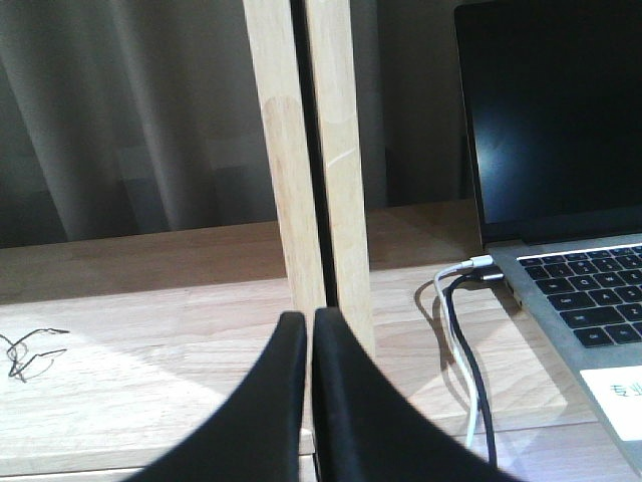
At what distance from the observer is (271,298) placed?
43.2 centimetres

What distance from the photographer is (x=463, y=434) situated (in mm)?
304

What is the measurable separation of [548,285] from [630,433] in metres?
0.13

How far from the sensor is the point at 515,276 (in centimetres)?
39.5

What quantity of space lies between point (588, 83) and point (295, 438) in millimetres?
470

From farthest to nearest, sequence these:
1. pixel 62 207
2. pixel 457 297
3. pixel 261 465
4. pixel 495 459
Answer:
pixel 62 207 > pixel 457 297 > pixel 495 459 > pixel 261 465

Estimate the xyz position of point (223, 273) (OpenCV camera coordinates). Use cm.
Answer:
(-8.3, 5.1, 48.1)

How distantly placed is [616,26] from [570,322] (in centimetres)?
27.3

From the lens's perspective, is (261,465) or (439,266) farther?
(439,266)

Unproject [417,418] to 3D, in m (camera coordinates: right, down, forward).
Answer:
(0.016, 0.029, 0.074)

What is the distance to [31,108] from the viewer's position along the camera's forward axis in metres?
0.59

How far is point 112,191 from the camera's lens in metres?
0.66

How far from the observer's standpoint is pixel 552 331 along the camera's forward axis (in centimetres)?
33.7

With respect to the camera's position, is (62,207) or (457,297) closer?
(457,297)

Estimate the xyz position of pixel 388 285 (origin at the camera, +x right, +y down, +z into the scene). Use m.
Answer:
(0.069, 0.056, 0.428)

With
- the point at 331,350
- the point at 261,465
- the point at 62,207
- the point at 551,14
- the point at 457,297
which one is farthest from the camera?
the point at 62,207

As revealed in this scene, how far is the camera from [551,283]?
1.256 feet

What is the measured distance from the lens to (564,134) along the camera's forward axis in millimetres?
441

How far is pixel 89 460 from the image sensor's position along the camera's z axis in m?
0.31

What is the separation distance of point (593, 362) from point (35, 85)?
0.61 m

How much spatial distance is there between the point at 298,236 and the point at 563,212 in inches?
11.94

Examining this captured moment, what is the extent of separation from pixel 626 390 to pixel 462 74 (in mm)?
280
